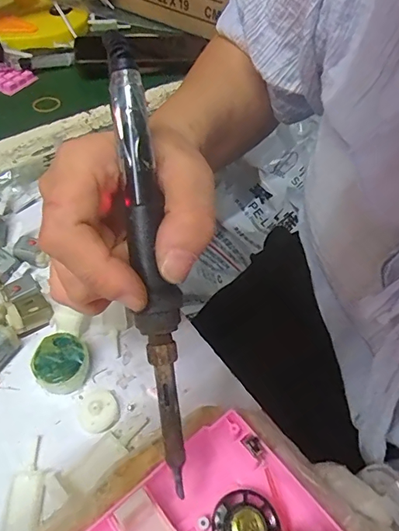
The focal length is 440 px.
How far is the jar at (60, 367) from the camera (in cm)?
27.1
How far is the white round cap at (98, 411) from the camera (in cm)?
25.6
